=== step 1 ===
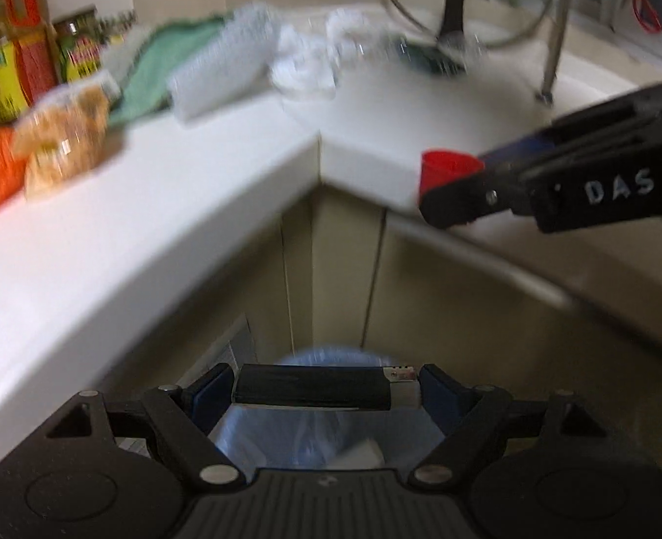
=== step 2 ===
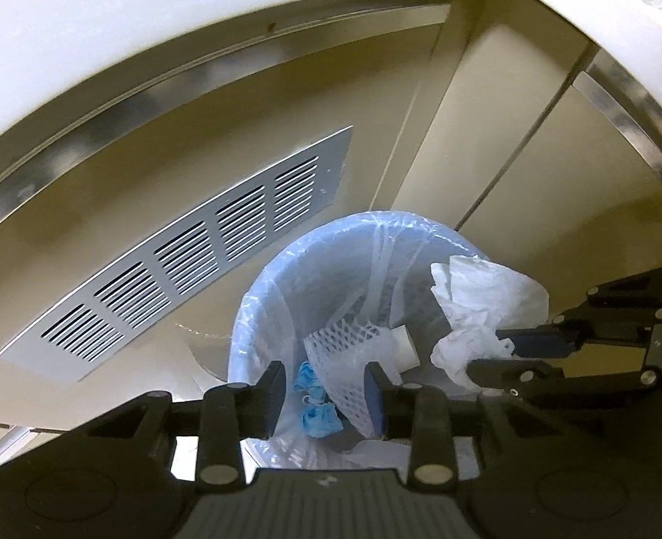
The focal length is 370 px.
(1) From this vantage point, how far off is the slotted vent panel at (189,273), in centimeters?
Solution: 20.3
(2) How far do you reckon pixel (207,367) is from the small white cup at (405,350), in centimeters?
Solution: 21.3
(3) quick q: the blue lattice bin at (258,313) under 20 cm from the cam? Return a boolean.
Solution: false
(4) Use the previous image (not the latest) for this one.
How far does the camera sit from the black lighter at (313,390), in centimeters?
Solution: 13.9
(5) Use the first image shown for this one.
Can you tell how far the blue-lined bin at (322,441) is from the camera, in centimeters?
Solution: 48.7
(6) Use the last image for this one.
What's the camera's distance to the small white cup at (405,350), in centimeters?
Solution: 38.9
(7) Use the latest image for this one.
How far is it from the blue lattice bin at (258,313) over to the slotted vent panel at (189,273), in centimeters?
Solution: 6.7
